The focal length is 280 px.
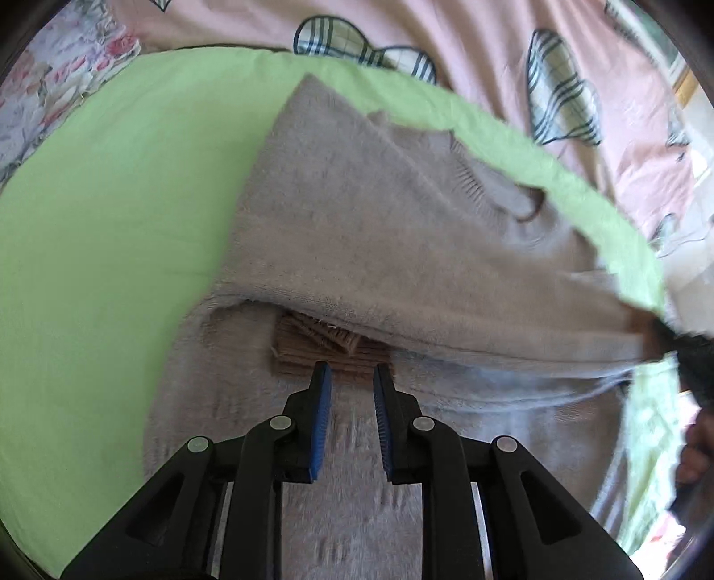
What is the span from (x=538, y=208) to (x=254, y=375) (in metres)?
0.350

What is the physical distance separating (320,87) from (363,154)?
0.211 ft

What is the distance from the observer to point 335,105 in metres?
0.165

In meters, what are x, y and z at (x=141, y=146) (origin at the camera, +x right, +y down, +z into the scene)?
(-0.184, -0.134, 0.160)

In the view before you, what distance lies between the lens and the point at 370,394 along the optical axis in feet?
0.494

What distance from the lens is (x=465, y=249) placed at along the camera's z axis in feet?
0.650

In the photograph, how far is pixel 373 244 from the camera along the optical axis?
16.7 centimetres

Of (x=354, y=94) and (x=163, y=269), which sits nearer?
(x=163, y=269)

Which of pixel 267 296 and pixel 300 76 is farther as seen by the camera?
pixel 300 76

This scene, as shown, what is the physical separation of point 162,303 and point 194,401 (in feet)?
0.200

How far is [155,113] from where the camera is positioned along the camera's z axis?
0.561 ft

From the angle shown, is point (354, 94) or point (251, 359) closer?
point (251, 359)

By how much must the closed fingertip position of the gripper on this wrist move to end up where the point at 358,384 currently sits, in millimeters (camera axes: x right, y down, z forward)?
(4, 13, 20)

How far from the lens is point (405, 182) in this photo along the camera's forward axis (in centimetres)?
18.8

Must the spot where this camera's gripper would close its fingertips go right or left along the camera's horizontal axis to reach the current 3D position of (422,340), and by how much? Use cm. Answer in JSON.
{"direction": "right", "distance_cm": 3.8}

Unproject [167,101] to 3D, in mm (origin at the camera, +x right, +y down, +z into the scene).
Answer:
(-189, -203, 178)

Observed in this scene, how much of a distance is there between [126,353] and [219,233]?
3.82 inches

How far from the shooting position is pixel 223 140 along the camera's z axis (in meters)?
0.184

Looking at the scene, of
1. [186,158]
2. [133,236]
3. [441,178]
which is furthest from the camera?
[441,178]

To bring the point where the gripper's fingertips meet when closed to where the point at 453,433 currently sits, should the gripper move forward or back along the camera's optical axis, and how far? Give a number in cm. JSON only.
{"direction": "back", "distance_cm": 6.1}

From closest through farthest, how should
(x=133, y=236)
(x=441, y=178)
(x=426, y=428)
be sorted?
(x=426, y=428) < (x=133, y=236) < (x=441, y=178)

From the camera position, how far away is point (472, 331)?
0.483 ft

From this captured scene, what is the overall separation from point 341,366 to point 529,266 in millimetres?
203

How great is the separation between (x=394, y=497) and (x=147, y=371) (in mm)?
157

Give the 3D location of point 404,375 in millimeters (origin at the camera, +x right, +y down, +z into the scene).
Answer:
(31, 45, 154)

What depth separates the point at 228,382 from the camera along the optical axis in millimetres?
131

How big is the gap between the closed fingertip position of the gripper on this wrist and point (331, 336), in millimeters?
23
